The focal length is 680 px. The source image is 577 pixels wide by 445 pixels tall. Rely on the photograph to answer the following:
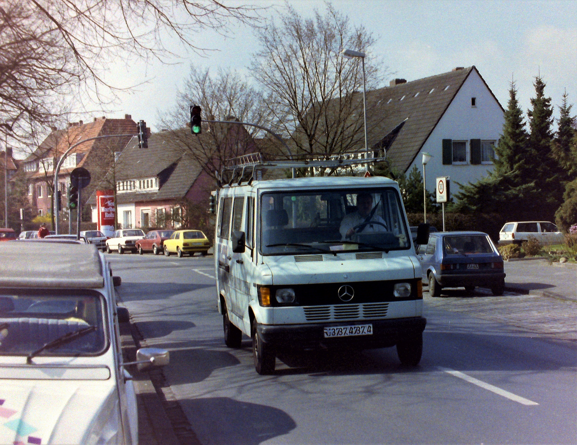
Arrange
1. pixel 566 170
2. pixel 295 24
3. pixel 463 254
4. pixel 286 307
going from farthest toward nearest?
pixel 566 170
pixel 295 24
pixel 463 254
pixel 286 307

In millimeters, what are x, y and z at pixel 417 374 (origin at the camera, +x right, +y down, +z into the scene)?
(1431, 1692, 7520)

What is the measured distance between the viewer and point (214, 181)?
160ft

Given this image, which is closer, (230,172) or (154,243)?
(230,172)

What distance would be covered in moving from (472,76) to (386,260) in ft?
130

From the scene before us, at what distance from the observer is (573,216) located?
29.1m

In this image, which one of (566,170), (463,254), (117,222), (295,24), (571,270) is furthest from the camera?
(117,222)

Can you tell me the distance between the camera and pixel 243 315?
8.20 m

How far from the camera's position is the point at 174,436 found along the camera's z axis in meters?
5.36

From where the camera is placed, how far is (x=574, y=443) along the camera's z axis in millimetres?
5012

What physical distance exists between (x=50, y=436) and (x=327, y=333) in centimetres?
450

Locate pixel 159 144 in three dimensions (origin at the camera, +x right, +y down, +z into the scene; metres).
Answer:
(-13.12, -7.91, 68.50)

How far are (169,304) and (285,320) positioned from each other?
8.98 metres

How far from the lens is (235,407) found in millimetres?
6430

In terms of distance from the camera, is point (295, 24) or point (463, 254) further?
point (295, 24)

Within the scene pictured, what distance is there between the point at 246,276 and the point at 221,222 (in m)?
2.93

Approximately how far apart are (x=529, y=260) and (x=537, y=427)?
20.9m

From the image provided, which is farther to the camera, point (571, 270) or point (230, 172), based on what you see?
point (230, 172)

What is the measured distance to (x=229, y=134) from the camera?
146ft

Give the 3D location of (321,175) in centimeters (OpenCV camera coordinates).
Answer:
(53, -76, 1091)

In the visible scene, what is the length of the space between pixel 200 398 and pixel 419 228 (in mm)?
3292

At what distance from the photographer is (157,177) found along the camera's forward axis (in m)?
64.6

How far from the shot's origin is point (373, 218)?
799 cm
